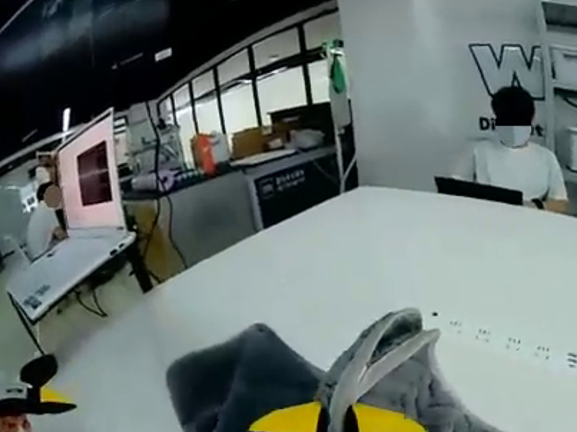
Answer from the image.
(1) How far is point [259, 120] located from point [261, 156] in m? Roughly is fine.
Solution: 2.20 m
(2) Depth to point [261, 156], please. [m] Roughly is fine.
Solution: 2.49 m
(3) How far away from the viewer does point [570, 392] sit in m? Roughly is fine.
Solution: 0.17 m
(4) Estimate how far from the lens point [116, 228] is. [m] Roughly is fine.
Solution: 0.62 m
